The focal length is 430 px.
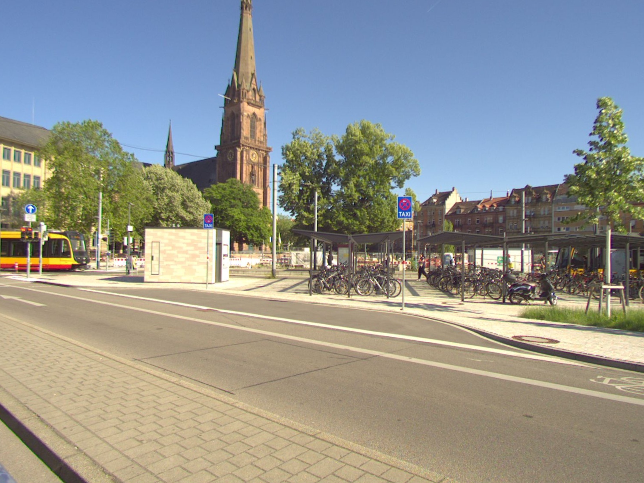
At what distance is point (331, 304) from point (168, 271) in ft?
38.9

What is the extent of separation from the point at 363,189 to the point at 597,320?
160 ft

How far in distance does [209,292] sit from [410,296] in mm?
8318

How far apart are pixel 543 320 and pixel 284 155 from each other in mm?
55238

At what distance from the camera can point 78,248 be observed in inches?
1487

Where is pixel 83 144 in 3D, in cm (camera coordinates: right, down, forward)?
(-3395, -1337, 6117)

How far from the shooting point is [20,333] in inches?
281

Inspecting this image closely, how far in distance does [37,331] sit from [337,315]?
6662 millimetres

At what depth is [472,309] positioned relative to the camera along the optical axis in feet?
45.7

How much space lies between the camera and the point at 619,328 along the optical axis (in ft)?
33.2

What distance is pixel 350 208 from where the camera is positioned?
202 ft

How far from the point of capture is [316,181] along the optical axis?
222 feet

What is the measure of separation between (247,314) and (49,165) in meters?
67.2

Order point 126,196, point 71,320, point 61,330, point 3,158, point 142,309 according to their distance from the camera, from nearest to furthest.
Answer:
point 61,330 < point 71,320 < point 142,309 < point 126,196 < point 3,158

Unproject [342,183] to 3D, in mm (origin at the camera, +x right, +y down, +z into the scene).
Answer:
(3260, -8761, 67327)

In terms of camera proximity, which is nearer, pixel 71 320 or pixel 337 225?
pixel 71 320

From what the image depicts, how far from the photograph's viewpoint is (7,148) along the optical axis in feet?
232

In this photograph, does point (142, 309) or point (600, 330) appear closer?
point (600, 330)

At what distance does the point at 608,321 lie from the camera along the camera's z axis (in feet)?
35.0

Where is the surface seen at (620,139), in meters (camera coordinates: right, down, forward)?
(7.82, -2.60, 11.29)

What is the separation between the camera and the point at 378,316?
36.6ft

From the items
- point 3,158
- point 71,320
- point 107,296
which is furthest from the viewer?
point 3,158
